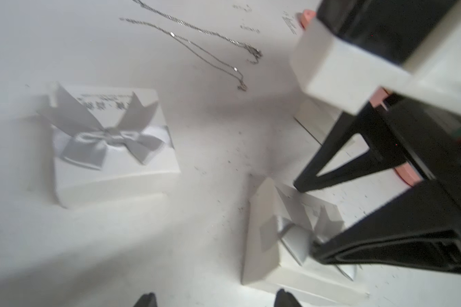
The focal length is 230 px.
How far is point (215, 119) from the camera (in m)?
0.25
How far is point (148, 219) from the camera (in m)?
0.17
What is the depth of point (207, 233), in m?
0.19
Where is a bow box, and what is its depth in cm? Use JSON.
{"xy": [112, 144], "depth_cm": 14.7}
